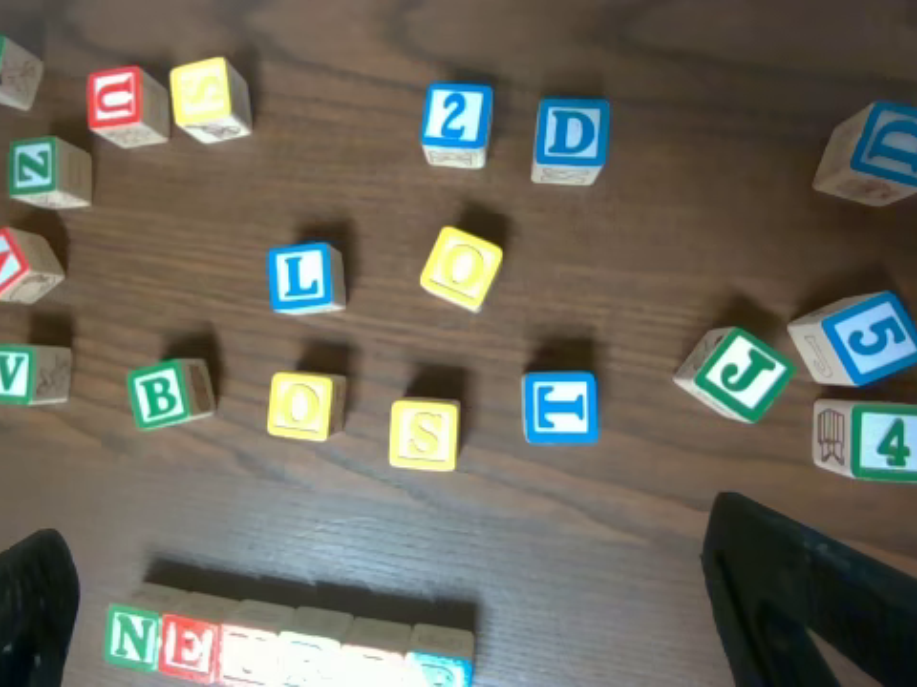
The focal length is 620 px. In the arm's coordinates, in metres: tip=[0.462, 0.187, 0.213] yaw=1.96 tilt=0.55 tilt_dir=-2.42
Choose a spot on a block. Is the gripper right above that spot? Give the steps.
Block: pixel (883, 155)
Spot straight below the gripper: (451, 455)
Gap right in the image ≈ 0.175 m
Gap up in the image ≈ 0.125 m
Image right, in the arm's axes = (cos(yaw), sin(yaw)) = (cos(1.96), sin(1.96)) = (-0.379, 0.925)
Image up, in the arm's axes = (-sin(yaw), cos(yaw)) = (-0.925, -0.379)
Move = gap right × image right + gap up × image up = 0.175 × (-0.379, 0.925) + 0.125 × (-0.925, -0.379) = (-0.182, 0.114) m
New position = tip + move = (0.462, 0.187) + (-0.182, 0.114) = (0.280, 0.301) m
Distance to move = √((-0.182)² + 0.114²) = 0.215 m
Lined up (within 0.02 m)? 0.215 ≥ 0.02, so no
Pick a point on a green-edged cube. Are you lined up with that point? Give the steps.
Green-edged cube: pixel (734, 373)
Spot straight below the gripper: (451, 455)
Gap right in the image ≈ 0.118 m
Gap up in the image ≈ 0.037 m
Image right, in the arm's axes = (cos(yaw), sin(yaw)) = (cos(1.96), sin(1.96)) = (-0.379, 0.925)
Image up, in the arm's axes = (-sin(yaw), cos(yaw)) = (-0.925, -0.379)
Move = gap right × image right + gap up × image up = 0.118 × (-0.379, 0.925) + 0.037 × (-0.925, -0.379) = (-0.079, 0.095) m
New position = tip + move = (0.462, 0.187) + (-0.079, 0.095) = (0.383, 0.282) m
Distance to move = √((-0.079)² + 0.095²) = 0.124 m
Lined up (within 0.02 m)? 0.124 ≥ 0.02, so no
